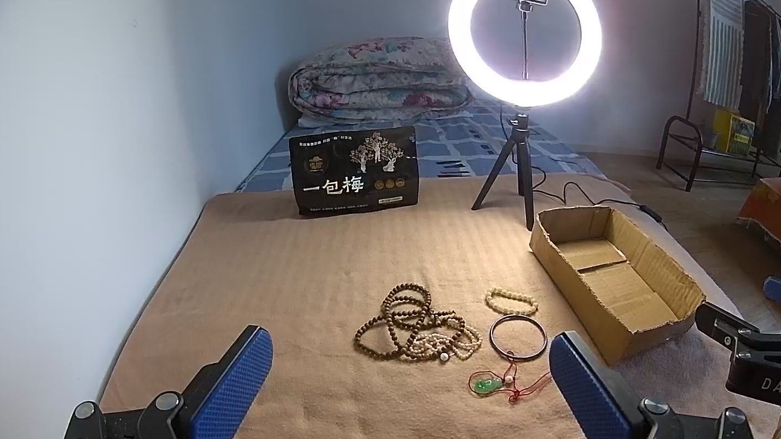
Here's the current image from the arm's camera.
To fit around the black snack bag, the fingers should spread 6.0 inches.
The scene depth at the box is 16.0 inches.
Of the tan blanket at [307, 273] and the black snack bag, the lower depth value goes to the tan blanket.
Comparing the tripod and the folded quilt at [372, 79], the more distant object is the folded quilt.
